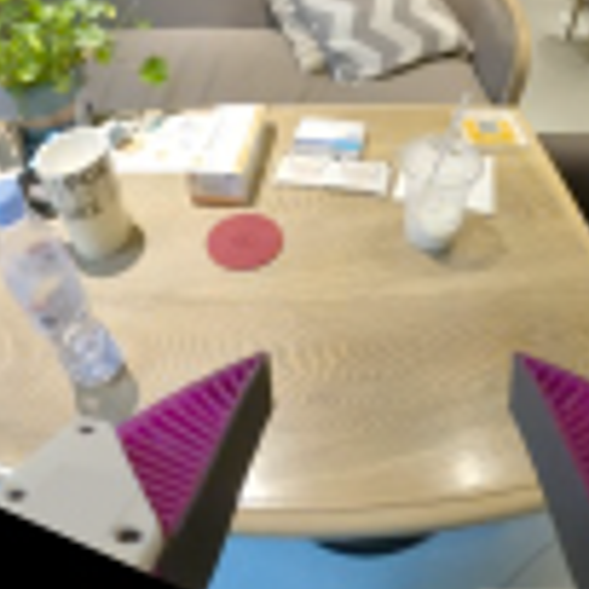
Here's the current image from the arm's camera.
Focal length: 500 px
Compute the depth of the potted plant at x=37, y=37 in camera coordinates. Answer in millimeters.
The camera is 583 mm from the potted plant at x=37, y=37.
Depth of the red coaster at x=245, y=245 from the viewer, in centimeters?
It's about 57.6 cm away.
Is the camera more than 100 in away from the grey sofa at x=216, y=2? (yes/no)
No.
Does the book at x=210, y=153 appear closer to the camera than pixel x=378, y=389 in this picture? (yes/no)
No.
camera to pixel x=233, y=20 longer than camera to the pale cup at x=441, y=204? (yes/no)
Yes.
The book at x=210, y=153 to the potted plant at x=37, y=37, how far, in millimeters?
About 322 mm, straight-line.
